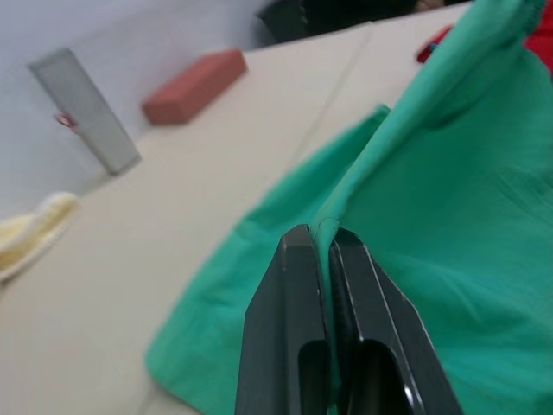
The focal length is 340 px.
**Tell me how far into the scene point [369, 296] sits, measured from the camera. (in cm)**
Roughly 6.3cm.

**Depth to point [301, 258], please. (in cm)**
That's 7.1cm.

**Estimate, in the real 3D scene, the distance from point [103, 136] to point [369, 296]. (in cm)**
59.9cm

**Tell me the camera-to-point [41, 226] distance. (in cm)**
Somewhere near 49.4cm.

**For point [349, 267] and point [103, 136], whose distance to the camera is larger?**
I'd go with point [103, 136].

